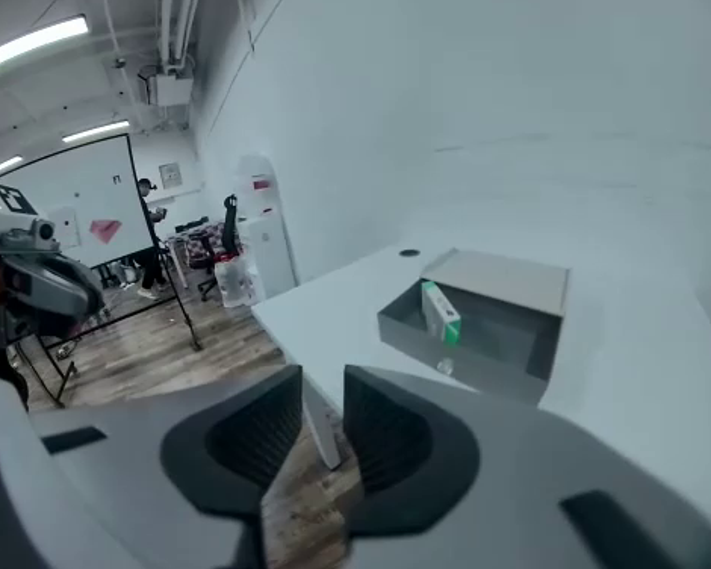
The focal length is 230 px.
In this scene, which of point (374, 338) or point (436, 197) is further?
point (436, 197)

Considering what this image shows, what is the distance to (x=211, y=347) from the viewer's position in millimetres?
1509

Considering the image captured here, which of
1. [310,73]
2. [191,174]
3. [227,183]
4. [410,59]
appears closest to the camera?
[410,59]

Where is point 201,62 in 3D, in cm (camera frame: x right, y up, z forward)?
(-208.6, 309.5, 186.2)

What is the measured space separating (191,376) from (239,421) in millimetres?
1669

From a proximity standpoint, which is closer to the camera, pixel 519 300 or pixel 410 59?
pixel 519 300

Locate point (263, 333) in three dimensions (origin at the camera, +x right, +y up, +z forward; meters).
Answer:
(-0.681, -0.386, 1.643)

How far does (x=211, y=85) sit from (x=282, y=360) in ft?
10.579

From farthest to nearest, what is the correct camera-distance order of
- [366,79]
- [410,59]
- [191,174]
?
[191,174] > [366,79] > [410,59]

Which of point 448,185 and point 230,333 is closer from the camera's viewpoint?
point 448,185

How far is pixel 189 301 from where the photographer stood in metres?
2.202

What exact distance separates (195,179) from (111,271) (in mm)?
2638

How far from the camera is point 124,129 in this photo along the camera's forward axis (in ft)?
7.316

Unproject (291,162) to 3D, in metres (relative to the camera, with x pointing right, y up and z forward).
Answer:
(-0.379, 0.736, 1.222)

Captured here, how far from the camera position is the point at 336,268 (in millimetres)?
1282

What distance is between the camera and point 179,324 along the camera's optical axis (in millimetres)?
1795

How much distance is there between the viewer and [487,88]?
17.05 inches

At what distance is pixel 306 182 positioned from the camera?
119.2 cm

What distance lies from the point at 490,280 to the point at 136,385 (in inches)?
78.55

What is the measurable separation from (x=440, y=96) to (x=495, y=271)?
0.537 metres

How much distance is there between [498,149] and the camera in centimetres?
49.6

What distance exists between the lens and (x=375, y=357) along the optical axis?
34.7cm

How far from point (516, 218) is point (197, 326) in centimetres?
229.0
